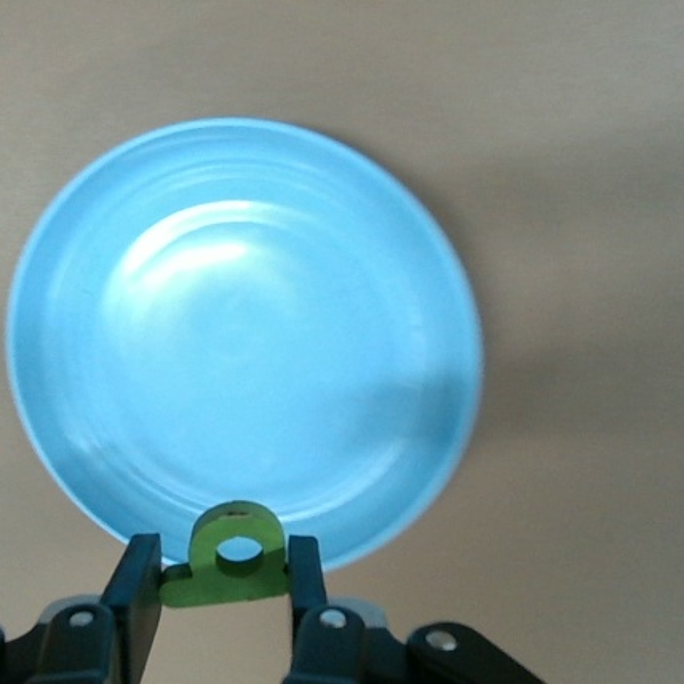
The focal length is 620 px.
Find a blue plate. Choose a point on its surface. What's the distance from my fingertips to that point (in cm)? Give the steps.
Where the fingertips would meet: at (222, 592), depth ≈ 16.4 cm
Blue plate: at (243, 320), depth ≈ 27.5 cm
Forward = object depth − fingertip depth = 27.5 − 16.4 = 11.1 cm
Right of the fingertips ≈ 0.3 cm
Down from the fingertips ≈ -7.9 cm
Total distance = √(forward² + right² + down²) = √(11.1² + 0.3² + (-7.9)²) = 13.6 cm
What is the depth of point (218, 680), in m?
0.333
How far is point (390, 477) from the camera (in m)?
0.272
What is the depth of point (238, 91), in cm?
25.6
